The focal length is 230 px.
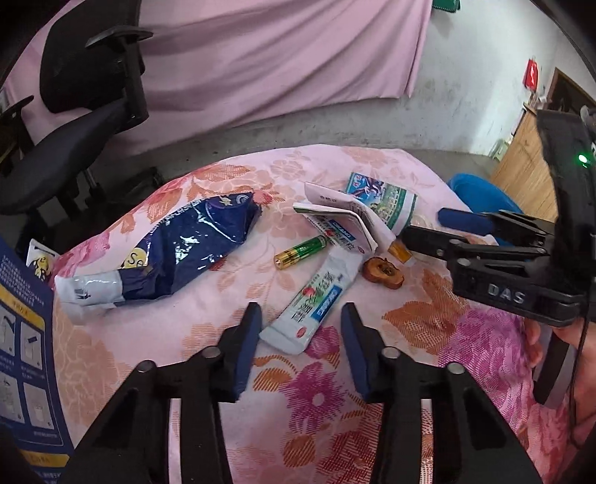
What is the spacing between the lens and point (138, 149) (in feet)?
2.224

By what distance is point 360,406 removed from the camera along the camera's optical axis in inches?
3.26

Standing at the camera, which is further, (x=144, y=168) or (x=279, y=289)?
(x=144, y=168)

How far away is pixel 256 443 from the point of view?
0.225ft

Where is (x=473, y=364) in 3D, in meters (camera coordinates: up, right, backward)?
(-0.067, 0.103, -0.093)

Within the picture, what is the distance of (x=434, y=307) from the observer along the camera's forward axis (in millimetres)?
123

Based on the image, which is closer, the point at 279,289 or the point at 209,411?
the point at 209,411

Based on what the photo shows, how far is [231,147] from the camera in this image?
37.87 inches

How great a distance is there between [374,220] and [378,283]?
0.129 ft

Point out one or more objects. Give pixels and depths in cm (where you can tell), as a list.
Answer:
- toothpaste tube [316, 301]: 12.1 cm
- floral cloth [428, 328]: 11.2 cm
- dark blue instruction leaflet [26, 335]

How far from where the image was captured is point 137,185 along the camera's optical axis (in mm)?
767

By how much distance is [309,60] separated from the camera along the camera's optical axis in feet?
2.207

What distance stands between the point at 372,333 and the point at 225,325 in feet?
0.228

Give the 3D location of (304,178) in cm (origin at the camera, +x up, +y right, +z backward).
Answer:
(6.8, 0.5, -20.5)

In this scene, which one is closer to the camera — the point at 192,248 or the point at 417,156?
the point at 192,248

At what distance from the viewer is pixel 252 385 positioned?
86 mm

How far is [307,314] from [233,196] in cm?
9.6

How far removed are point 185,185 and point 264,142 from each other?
0.955 meters
